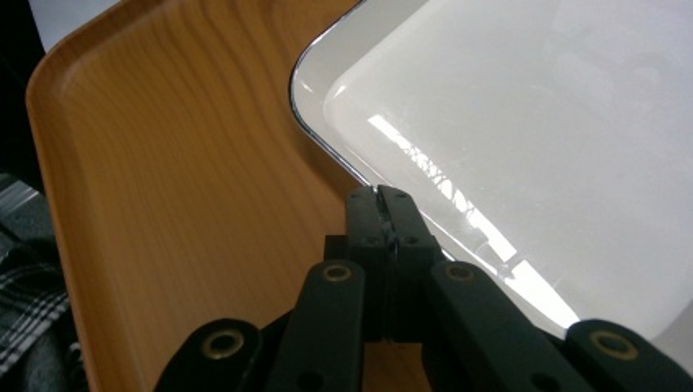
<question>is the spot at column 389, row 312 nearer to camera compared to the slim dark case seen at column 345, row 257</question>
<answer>no slim dark case in view</answer>
